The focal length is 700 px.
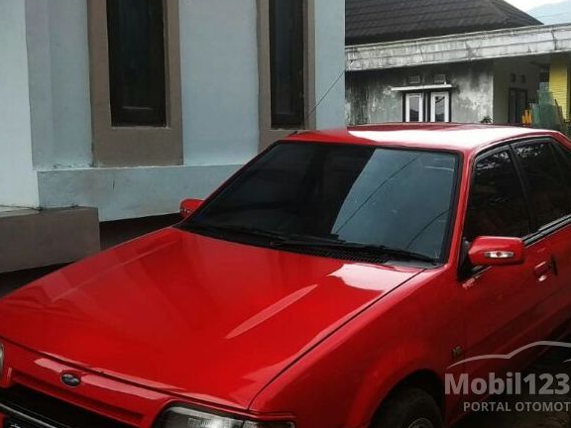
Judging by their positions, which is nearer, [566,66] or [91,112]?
[91,112]

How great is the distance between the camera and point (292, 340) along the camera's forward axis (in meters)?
2.03

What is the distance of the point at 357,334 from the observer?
2086 millimetres

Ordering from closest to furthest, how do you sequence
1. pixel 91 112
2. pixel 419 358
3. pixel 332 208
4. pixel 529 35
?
pixel 419 358, pixel 332 208, pixel 91 112, pixel 529 35

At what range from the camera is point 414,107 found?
34.4 ft

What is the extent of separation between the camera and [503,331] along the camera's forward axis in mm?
2840

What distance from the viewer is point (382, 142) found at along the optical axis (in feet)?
10.4

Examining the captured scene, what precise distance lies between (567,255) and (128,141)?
277 centimetres

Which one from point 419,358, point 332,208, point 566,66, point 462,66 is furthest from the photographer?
point 462,66

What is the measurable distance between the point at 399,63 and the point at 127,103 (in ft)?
21.5

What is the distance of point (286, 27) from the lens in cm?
592

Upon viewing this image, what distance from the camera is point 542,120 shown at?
17.2 feet

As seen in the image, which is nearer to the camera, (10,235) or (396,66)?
(10,235)

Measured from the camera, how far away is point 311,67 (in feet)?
19.9

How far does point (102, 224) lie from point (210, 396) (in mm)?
2817

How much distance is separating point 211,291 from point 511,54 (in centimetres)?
685

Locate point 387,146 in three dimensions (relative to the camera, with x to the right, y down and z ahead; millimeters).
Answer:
(451, -302, 3116)

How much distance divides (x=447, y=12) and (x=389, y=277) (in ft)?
28.7

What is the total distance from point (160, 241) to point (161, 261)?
0.27 metres

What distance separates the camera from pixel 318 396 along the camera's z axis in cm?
193

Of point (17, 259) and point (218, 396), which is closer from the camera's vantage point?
point (218, 396)

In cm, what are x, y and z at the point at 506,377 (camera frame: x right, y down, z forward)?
(92, 68, 293)

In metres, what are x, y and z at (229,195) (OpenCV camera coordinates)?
(-0.26, -0.08, 3.23)
